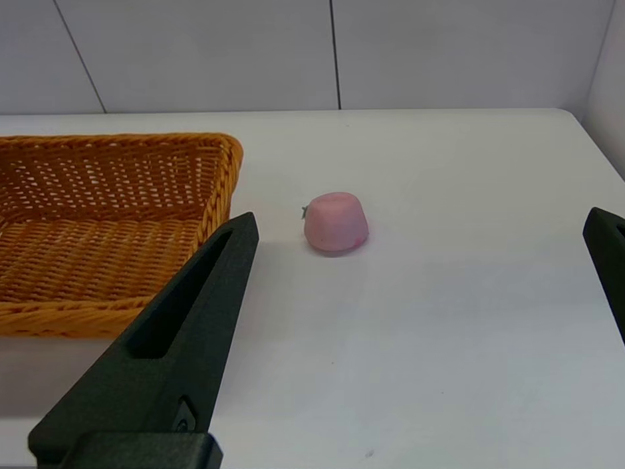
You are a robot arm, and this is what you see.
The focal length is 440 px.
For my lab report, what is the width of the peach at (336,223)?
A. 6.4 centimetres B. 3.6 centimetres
A.
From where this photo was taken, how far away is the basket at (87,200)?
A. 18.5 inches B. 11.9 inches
A.
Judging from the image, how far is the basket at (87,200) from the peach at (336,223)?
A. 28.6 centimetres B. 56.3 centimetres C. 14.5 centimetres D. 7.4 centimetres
A.
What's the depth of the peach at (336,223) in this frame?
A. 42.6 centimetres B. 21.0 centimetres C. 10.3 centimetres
A.
